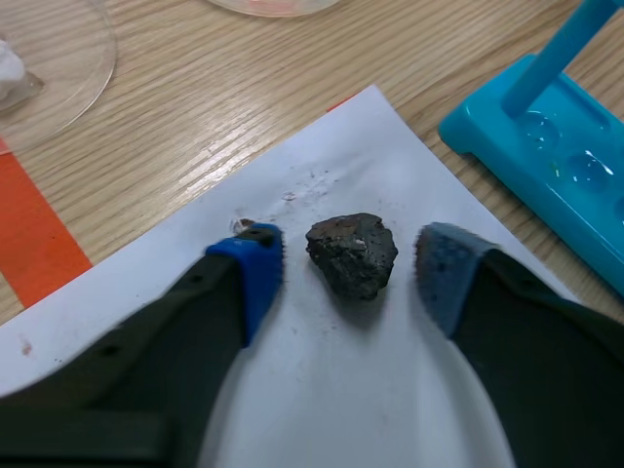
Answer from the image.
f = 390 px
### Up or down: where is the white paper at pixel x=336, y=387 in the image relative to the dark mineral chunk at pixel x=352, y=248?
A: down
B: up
A

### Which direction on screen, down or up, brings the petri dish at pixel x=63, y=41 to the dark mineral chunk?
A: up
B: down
B

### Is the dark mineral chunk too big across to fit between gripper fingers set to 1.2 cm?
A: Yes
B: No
A

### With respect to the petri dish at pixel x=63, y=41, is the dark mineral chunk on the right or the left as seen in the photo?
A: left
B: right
B

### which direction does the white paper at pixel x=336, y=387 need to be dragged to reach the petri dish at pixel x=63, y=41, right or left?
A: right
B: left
B

